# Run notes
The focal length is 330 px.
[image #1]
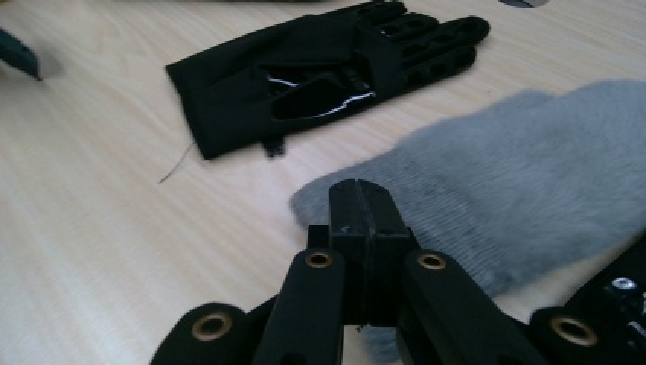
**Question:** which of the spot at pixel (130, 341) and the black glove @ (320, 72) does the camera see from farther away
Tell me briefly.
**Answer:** the black glove @ (320, 72)

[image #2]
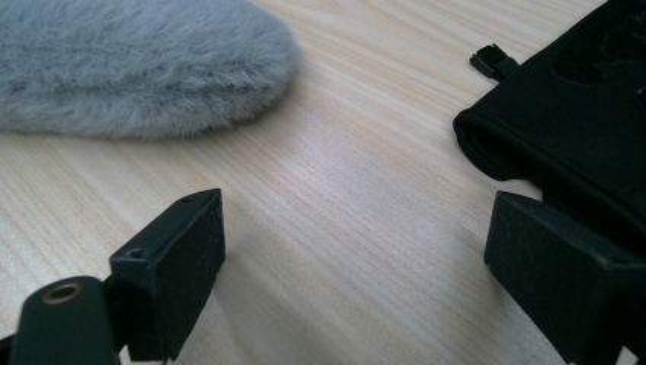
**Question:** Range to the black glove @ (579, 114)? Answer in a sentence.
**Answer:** The depth is 111mm.

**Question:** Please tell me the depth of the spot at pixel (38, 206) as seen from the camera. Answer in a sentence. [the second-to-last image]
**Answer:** It's roughly 184mm from the lens.

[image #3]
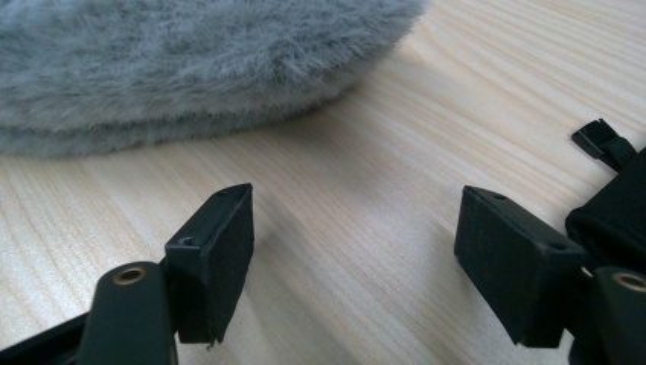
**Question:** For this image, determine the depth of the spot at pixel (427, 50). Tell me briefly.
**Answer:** Maybe 154mm.

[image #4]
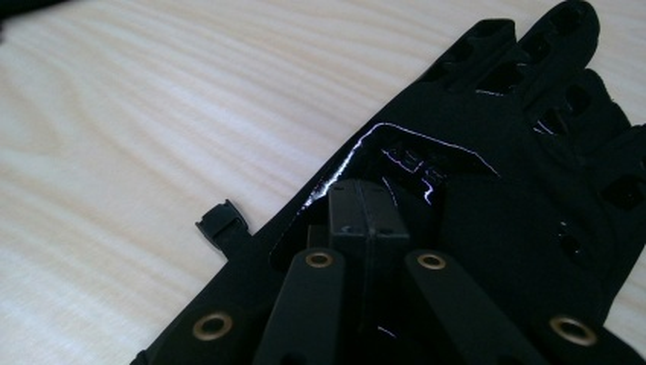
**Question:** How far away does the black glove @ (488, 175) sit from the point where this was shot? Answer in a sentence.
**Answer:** It's about 104mm away.

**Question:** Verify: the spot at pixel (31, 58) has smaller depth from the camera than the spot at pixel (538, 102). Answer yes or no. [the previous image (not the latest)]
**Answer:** Yes.

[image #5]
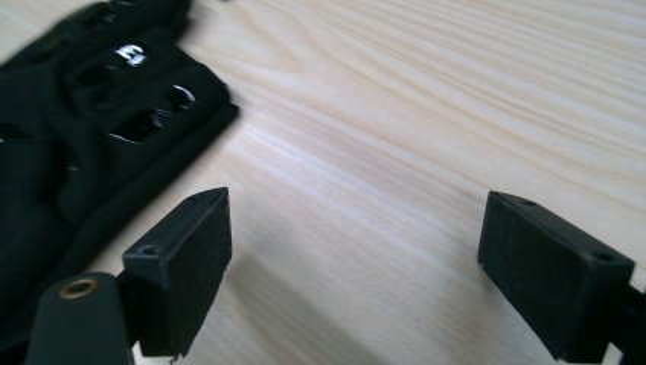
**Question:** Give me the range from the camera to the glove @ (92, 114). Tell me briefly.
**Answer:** Looks like 114mm.

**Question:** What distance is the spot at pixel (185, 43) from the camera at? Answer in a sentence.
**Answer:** I'd estimate 155mm.

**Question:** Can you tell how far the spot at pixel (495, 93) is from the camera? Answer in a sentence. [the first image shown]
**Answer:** The camera is 213mm from the spot at pixel (495, 93).

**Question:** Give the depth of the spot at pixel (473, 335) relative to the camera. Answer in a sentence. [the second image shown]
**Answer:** It's about 92mm away.

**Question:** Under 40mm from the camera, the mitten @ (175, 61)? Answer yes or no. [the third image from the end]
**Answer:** No.

